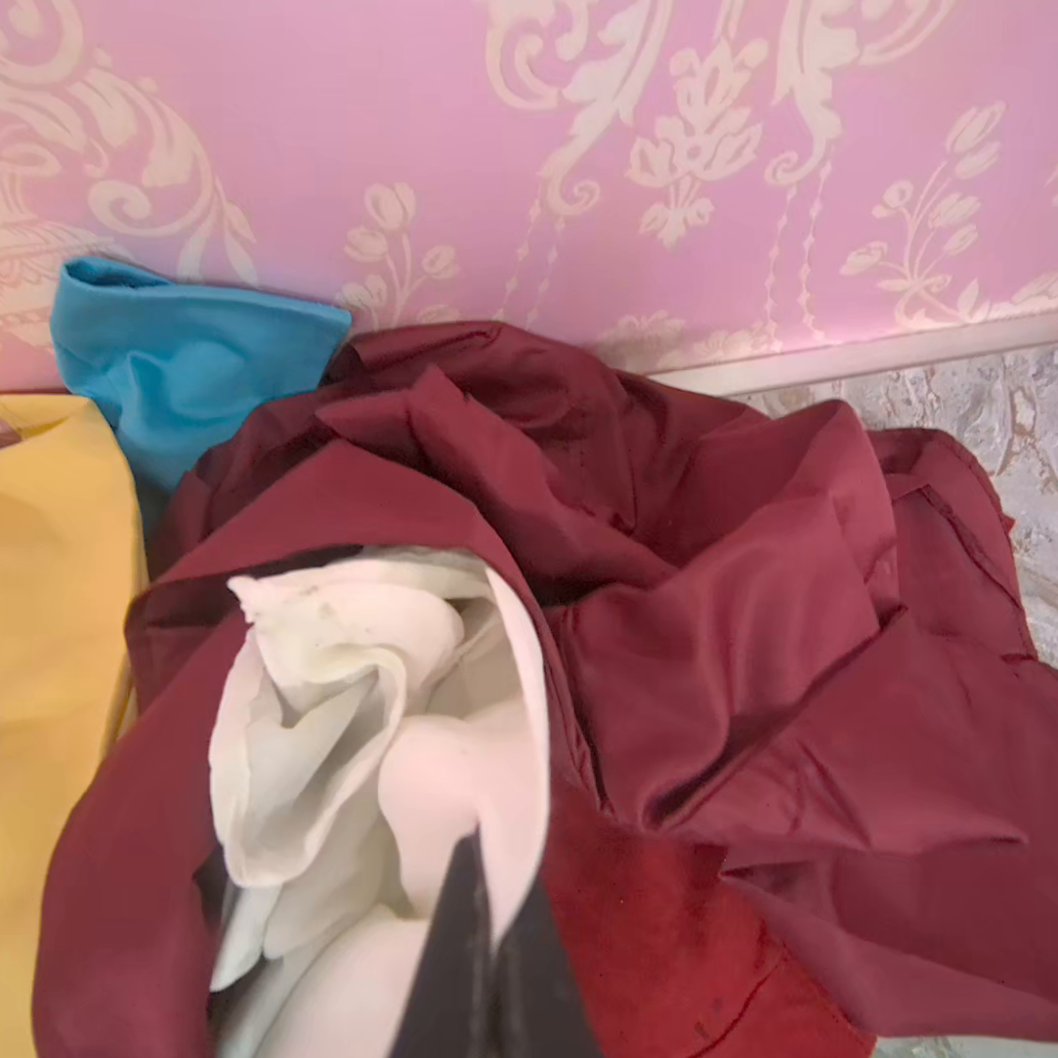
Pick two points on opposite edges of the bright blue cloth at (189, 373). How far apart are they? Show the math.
Real size ≈ 10.4 cm
Edges: (164, 495), (207, 287)
Size in pixels = √((207 - 164)² + (495 - 287)²) = 212 px
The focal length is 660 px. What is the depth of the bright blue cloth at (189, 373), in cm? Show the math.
Depth = focal length × real size / size in pixels = 660 × 10.4 / 212 = 32.4 cm
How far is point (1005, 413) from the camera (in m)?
0.39
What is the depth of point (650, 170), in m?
0.29
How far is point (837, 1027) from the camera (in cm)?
23.0
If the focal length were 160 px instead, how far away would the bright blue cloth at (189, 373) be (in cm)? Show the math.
Depth = focal length × real size / size in pixels = 160 × 10.4 / 212 = 7.8 cm
